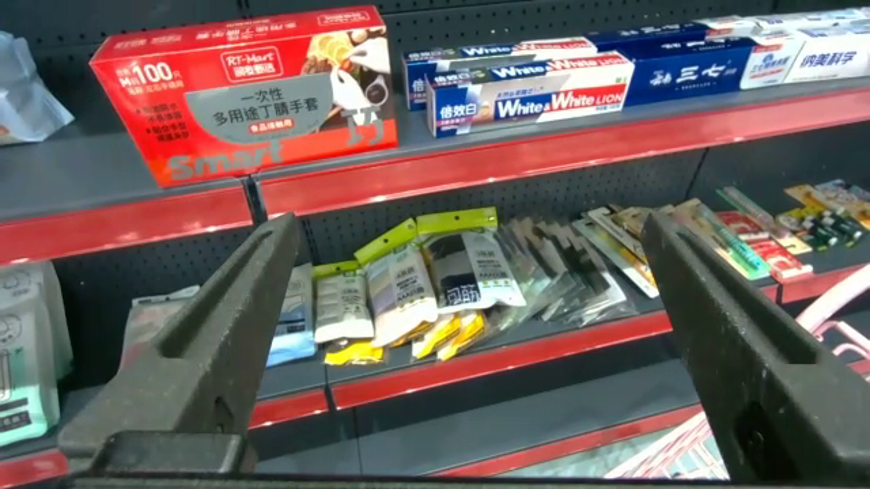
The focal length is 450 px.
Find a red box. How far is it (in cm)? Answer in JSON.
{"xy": [242, 95], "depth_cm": 38.5}
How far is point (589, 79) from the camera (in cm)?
46.6
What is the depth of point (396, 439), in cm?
100.4
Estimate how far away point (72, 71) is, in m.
0.582
